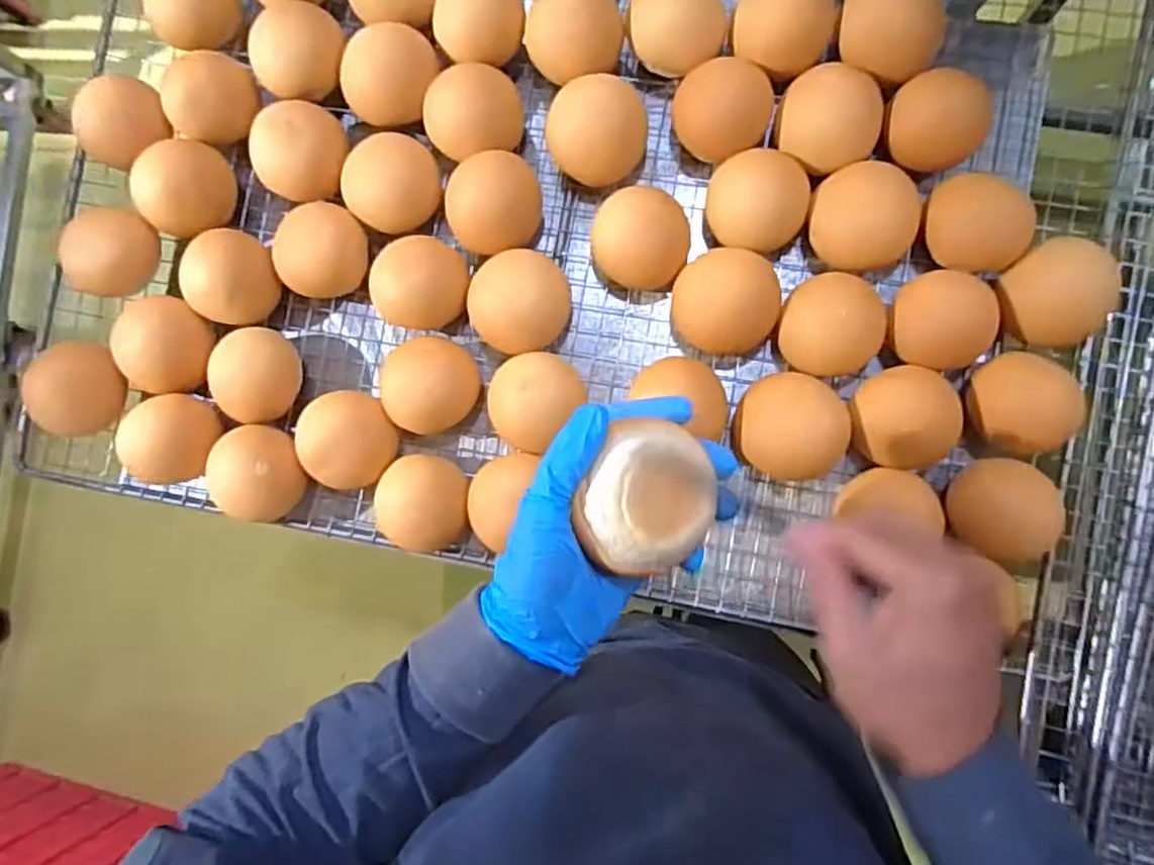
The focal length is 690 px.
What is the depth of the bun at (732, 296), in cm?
53.2
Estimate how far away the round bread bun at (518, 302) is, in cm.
55.6
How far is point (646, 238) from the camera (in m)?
0.51
